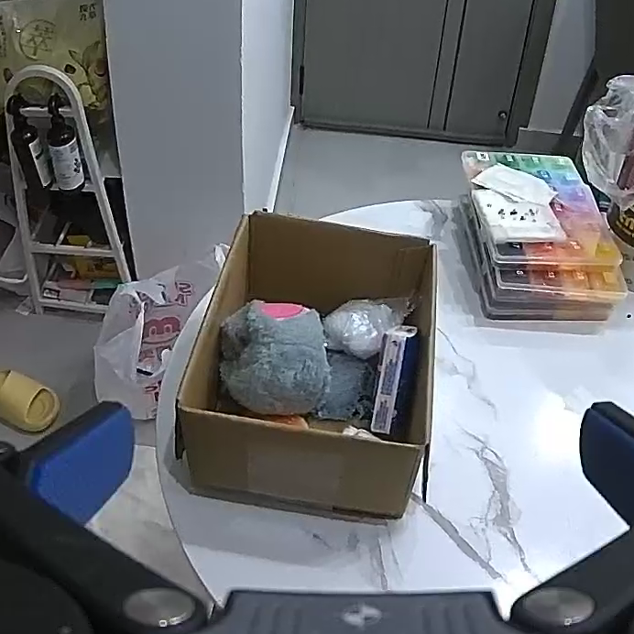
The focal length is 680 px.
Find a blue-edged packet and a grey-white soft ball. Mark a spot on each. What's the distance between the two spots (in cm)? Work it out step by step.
Blue-edged packet: at (397, 381), depth ≈ 46.1 cm
Grey-white soft ball: at (363, 326), depth ≈ 51.2 cm
Offset across the image ≈ 3.9 cm
Depth offset = 51.2 - 46.1 = 5.1 cm
Straight-line distance = √(offset across the image² + depth offset²) = √(3.9² + 5.1²) = 6.4 cm
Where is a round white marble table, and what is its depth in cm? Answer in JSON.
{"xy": [551, 413], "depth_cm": 53.4}
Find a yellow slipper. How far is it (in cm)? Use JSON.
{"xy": [10, 395], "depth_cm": 121.9}
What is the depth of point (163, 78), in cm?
113.7
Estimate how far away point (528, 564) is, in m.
0.425
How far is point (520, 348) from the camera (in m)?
0.589
